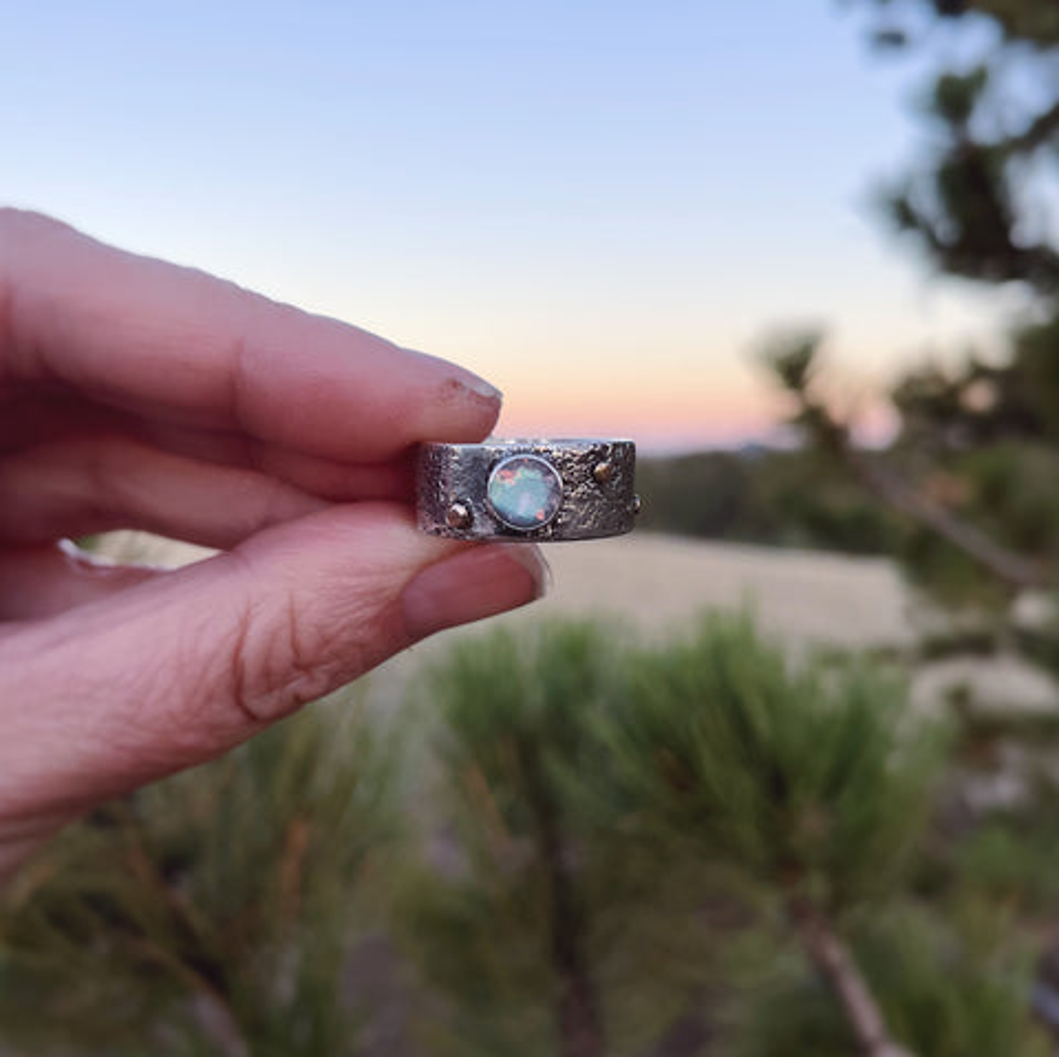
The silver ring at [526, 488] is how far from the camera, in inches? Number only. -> 5.3
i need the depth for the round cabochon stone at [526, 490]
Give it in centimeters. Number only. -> 13.6
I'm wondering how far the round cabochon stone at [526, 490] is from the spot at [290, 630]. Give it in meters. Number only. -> 0.026
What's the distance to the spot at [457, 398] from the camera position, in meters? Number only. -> 0.138
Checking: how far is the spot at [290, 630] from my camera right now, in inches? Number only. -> 5.3
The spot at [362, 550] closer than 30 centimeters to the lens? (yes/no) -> Yes
